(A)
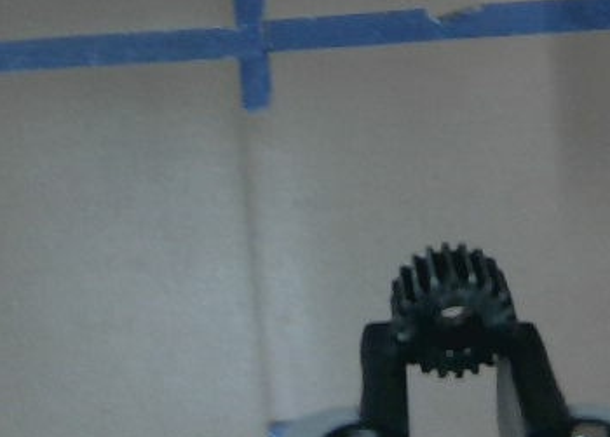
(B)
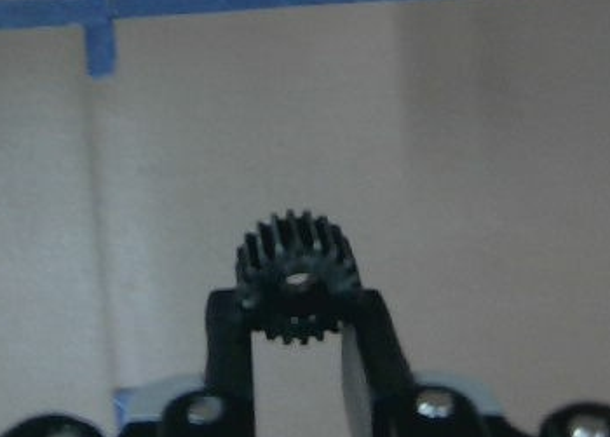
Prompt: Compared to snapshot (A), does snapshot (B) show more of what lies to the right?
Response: yes

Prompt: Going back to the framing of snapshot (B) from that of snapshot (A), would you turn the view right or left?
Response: right

